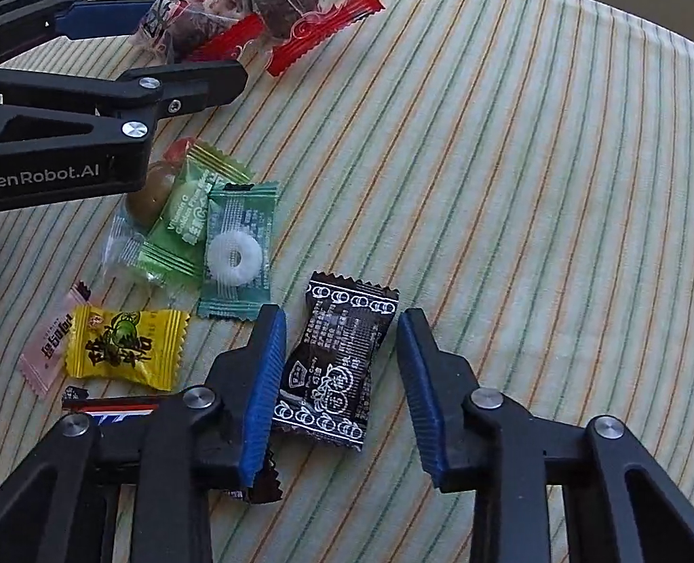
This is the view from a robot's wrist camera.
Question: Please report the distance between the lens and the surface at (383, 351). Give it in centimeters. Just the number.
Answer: 12.5

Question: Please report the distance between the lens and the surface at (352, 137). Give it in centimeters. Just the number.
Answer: 14.6

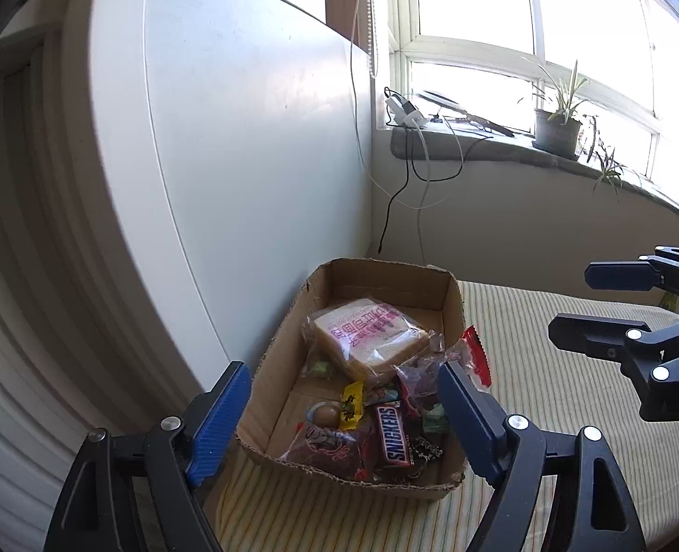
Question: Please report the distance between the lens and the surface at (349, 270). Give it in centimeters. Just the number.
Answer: 36.7

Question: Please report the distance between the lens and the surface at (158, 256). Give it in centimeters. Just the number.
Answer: 13.1

